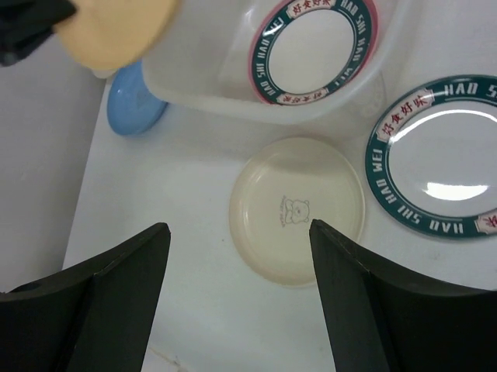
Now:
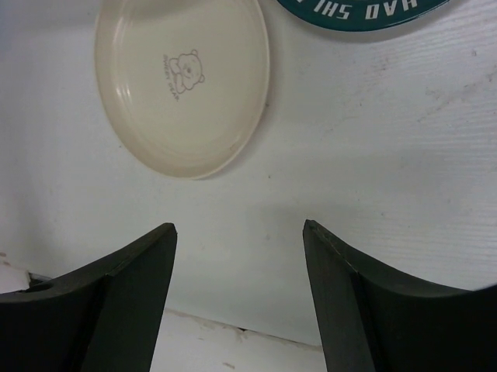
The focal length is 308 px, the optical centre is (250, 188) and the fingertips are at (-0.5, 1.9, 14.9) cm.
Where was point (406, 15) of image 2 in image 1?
[455, 235]
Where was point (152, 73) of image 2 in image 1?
[271, 203]
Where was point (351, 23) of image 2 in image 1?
[420, 227]
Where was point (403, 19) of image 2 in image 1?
[453, 236]
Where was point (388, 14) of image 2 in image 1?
[444, 230]
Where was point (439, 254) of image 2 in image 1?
out of view
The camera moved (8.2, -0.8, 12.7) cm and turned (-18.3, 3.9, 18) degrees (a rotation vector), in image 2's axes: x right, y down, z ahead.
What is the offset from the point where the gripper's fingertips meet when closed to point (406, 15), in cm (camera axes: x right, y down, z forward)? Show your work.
Same point in image 1: (455, 235)
Lens distortion: small
With the camera's turn undone = (455, 235) rotated by (18.3, -3.9, -18) degrees = (422, 75)
Disparity in y = 75 - 15 = 60 px
Pixels from centre = 75 - 188 = -113 px
Depth = (focal length · move down - pixels from centre · move ahead) / disparity = (308 · (-0.8) - (-113) · 12.7) / 60 = (-246.4 - (-1435.1)) / 60 = 1188.7 / 60 = 19.8 cm
Right of the camera ≈ 10.2 cm
Down from the camera ≈ -11.3 cm
Offset = (right, down, depth) - fingertips = (10.2, -11.3, 19.8) - (-0.5, 1.9, 14.9) = (10.7, -13.2, 4.9) cm
Is that point where the fingertips would close? no
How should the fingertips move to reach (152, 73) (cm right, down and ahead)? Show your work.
Same point in image 1: (271, 203)
Lens distortion: small
With the camera's turn undone = (271, 203) rotated by (18.3, -3.9, -18) degrees = (238, 100)
Disparity in x = 238 - 152 = 86 px
Pixels from centre = 238 - 250 = -12 px
Depth = (focal length · move right - pixels from centre · move ahead) / disparity = (308 · 8.2 - (-12) · 12.7) / 86 = (2525.6 - (-152.4)) / 86 = 2678 / 86 = 31.1 cm
Right of the camera ≈ -10.0 cm
Down from the camera ≈ -11.8 cm
Offset = (right, down, depth) - fingertips = (-10.0, -11.8, 31.1) - (-0.5, 1.9, 14.9) = (-9.5, -13.7, 16.2) cm
Is that point where the fingertips would close? no
